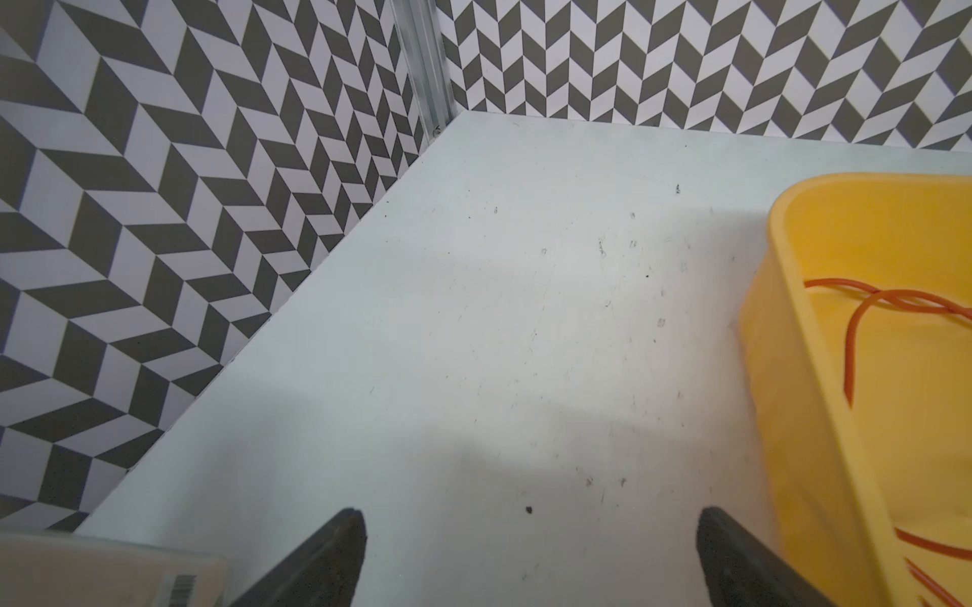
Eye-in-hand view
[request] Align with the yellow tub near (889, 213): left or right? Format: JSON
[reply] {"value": "right"}
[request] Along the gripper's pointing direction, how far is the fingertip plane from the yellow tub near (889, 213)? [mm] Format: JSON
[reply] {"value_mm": 139}
